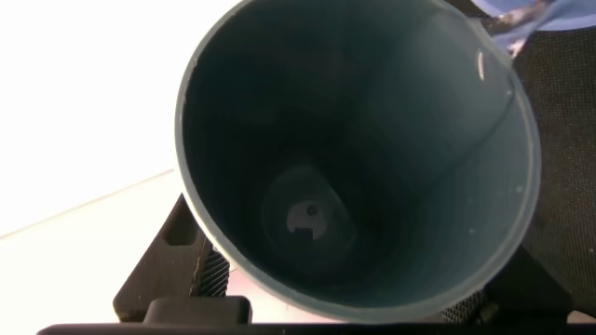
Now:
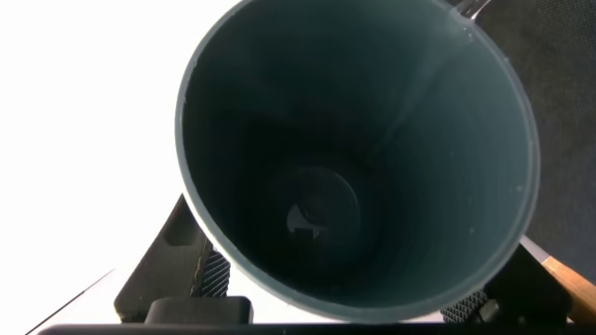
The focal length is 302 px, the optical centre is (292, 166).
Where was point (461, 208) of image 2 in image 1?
on the gripper
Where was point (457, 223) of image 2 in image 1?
on the gripper
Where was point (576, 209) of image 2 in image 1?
out of view
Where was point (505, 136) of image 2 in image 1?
on the gripper
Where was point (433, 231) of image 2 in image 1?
on the gripper
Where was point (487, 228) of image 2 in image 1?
on the gripper
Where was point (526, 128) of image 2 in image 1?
on the gripper
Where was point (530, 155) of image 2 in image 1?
on the gripper
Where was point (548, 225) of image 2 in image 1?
out of view
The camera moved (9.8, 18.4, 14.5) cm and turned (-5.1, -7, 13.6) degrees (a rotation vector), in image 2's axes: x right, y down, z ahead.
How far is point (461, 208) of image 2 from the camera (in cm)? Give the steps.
In image 1: it moves with the camera, so can't triangulate
Estimated depth ≈ 7.9 cm
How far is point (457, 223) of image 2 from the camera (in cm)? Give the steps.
In image 1: it moves with the camera, so can't triangulate
Estimated depth ≈ 7.7 cm
